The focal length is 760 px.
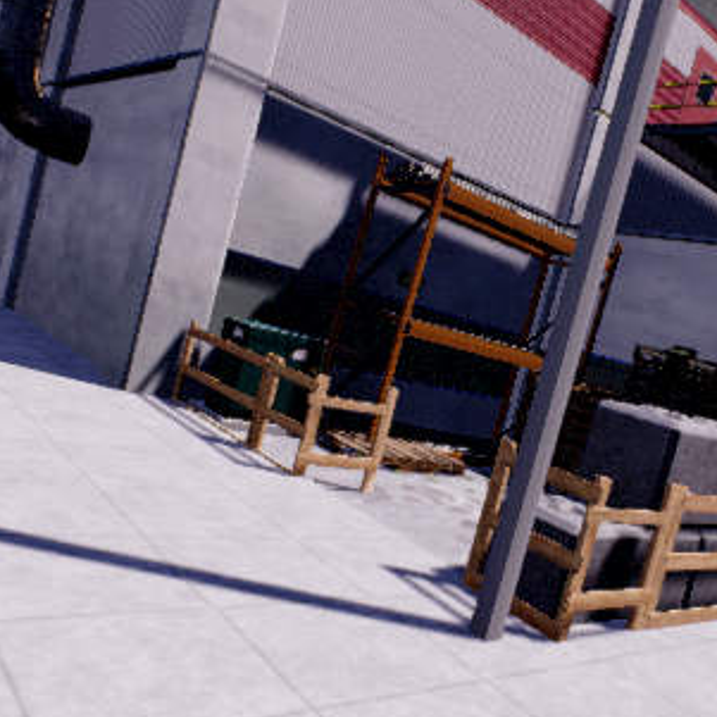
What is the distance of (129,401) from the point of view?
36.7 ft

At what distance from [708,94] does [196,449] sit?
15.6 meters

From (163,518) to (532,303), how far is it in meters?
10.9

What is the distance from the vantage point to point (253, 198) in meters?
12.5

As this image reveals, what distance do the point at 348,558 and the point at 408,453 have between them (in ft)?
17.5

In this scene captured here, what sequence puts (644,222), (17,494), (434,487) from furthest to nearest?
(644,222) > (434,487) > (17,494)

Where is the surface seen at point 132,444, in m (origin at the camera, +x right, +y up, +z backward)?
(-2.33, -0.95, -8.82)

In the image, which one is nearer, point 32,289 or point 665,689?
point 665,689

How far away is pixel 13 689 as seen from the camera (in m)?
3.77

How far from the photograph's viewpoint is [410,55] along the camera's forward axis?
44.0 feet

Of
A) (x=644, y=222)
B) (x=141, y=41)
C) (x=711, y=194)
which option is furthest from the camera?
(x=711, y=194)

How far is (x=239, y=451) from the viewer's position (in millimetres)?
9648

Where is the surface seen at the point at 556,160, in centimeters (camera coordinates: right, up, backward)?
(420, 412, -1565)

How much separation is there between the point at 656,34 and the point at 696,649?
4.90 meters

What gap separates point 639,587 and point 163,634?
381 cm

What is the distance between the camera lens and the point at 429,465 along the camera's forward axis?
11.7 m

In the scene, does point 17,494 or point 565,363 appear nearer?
point 565,363

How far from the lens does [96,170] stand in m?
15.4

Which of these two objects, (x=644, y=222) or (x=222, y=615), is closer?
(x=222, y=615)

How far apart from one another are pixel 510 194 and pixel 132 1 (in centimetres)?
776

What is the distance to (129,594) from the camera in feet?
16.4

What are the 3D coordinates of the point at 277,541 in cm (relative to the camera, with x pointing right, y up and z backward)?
(-62, -155, -657)

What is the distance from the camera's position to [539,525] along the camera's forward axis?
6142mm
